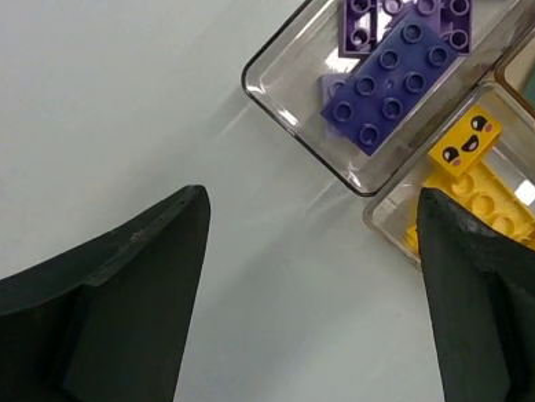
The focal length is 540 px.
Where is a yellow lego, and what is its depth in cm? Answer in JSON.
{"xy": [472, 135], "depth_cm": 24.1}
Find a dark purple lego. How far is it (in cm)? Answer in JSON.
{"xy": [377, 97], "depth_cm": 25.1}
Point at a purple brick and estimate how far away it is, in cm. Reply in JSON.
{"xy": [372, 11], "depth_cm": 26.3}
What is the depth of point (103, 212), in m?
0.282
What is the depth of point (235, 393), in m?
0.295
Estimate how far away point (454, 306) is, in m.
0.107
